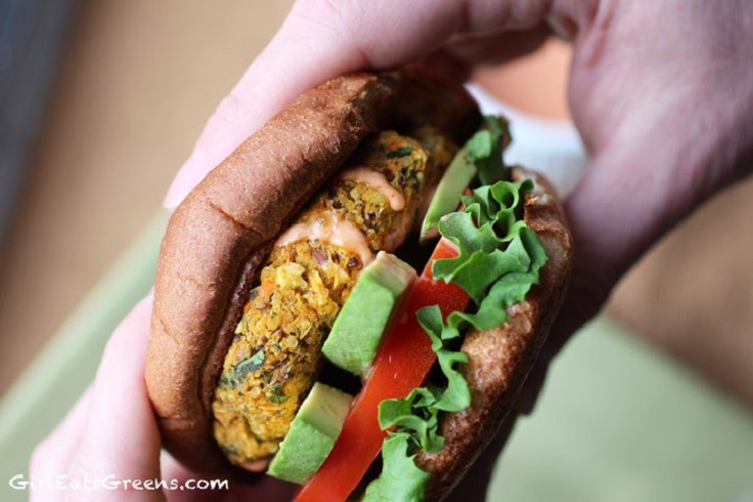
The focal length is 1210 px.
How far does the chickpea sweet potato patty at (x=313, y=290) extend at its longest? 3.1 inches.
